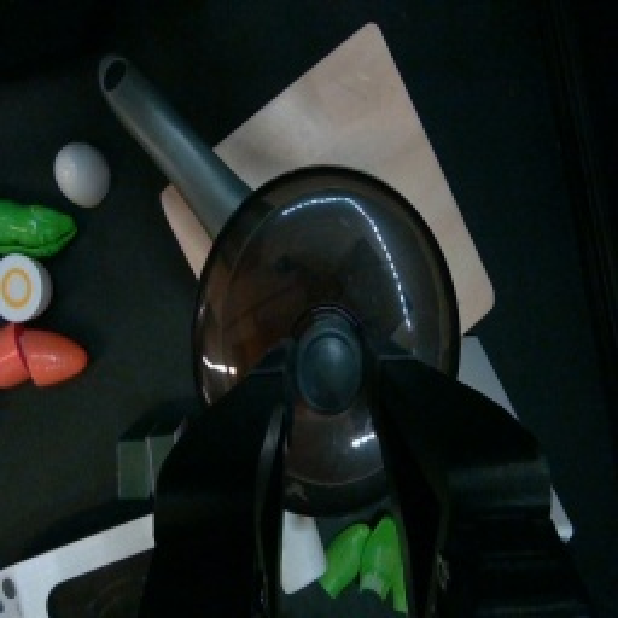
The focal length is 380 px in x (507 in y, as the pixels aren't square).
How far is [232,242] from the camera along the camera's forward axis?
0.502ft

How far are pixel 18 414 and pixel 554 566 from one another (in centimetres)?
38.7

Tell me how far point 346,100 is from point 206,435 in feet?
0.57

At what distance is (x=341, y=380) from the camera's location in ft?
0.41

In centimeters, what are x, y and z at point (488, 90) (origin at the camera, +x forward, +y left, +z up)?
(34.8, -16.6, 15.7)

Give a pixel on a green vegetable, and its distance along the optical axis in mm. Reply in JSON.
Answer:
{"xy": [30, 228], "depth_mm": 296}

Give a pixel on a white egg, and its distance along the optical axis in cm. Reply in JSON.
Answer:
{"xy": [83, 172], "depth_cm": 30.0}

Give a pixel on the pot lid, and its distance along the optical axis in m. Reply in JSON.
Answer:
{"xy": [327, 266], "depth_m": 0.150}

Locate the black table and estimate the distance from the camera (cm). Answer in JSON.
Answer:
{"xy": [73, 484], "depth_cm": 32.5}

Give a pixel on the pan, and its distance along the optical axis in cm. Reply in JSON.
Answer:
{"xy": [170, 133], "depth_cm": 18.5}

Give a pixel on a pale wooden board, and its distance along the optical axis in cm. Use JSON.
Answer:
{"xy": [399, 121], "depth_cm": 21.6}

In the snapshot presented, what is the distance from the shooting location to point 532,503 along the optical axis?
71mm

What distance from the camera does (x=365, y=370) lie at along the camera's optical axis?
131mm

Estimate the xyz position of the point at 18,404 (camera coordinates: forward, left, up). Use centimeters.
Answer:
(32.0, 24.7, -5.5)

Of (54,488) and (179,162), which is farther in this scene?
(54,488)

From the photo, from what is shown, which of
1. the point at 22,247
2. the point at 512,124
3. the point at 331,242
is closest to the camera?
the point at 331,242

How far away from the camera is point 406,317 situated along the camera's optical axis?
0.497 ft

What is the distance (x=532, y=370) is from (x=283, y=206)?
31.0 centimetres

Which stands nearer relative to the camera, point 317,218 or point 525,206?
point 317,218

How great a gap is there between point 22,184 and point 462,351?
382 mm

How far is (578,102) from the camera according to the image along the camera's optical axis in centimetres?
34.7

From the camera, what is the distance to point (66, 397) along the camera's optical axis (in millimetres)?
323

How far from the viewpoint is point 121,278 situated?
0.33 meters
